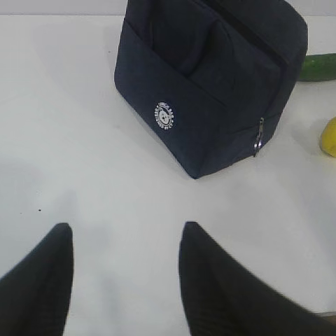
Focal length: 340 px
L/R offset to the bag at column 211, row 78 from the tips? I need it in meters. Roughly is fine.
right 0.09m

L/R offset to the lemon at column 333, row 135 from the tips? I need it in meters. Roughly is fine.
right 0.28m

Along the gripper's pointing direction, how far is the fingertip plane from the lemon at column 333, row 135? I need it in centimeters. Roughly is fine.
35cm

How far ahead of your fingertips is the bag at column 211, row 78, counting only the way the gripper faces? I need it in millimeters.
263mm

